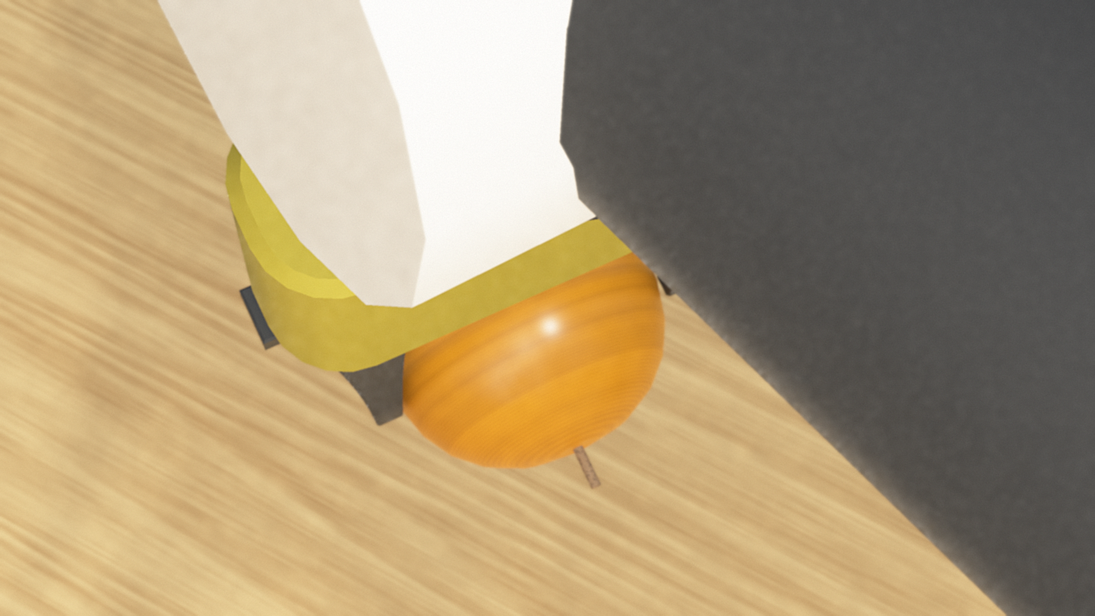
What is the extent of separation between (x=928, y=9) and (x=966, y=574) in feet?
0.216

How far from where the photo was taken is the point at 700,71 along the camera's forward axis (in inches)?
13.63

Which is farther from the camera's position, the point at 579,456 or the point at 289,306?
the point at 579,456

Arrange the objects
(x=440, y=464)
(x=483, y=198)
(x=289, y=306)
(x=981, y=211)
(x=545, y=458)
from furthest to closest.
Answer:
1. (x=440, y=464)
2. (x=545, y=458)
3. (x=289, y=306)
4. (x=483, y=198)
5. (x=981, y=211)

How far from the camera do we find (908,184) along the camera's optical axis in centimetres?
32.6

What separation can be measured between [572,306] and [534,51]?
315 millimetres

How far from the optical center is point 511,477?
86.5 centimetres

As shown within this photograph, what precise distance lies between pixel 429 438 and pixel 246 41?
304mm

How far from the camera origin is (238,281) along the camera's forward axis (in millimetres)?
904

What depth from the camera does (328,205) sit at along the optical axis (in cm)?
40.5

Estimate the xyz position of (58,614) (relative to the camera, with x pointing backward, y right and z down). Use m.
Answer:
(-0.840, -0.138, 0.086)

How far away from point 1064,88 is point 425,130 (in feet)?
0.262

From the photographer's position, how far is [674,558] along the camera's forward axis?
85.0cm

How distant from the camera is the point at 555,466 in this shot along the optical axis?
867 millimetres

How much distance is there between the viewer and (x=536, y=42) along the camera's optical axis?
1.179 ft

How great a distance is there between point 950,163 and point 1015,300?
17 mm

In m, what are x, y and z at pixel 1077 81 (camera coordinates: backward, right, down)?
(-0.320, 0.057, -0.024)

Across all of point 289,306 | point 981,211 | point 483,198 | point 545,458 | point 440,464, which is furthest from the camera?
point 440,464

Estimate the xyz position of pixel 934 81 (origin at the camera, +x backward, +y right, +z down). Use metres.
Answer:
(-0.328, 0.042, -0.025)

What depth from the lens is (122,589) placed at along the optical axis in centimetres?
84.5

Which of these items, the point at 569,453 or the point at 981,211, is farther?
the point at 569,453

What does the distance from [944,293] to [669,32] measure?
49 millimetres

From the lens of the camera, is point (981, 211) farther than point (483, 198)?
No
